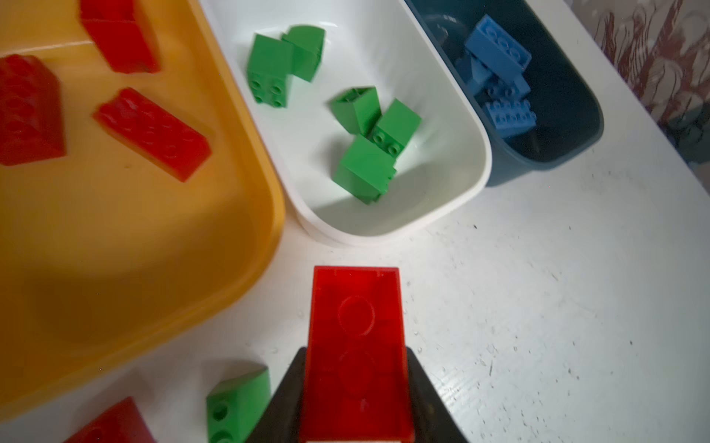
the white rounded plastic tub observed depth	0.260 m
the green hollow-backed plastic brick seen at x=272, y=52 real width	0.033 m
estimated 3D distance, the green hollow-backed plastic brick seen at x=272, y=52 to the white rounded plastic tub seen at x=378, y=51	0.113 m
